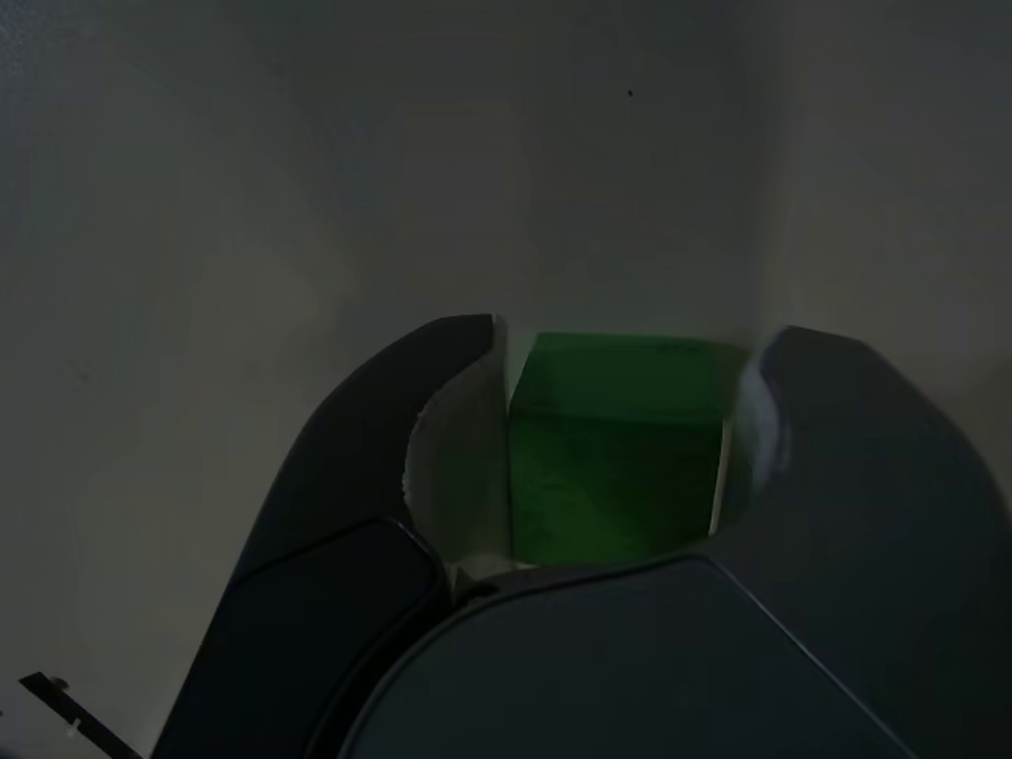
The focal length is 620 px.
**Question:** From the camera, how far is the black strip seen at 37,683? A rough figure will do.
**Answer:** Looks like 289 mm.

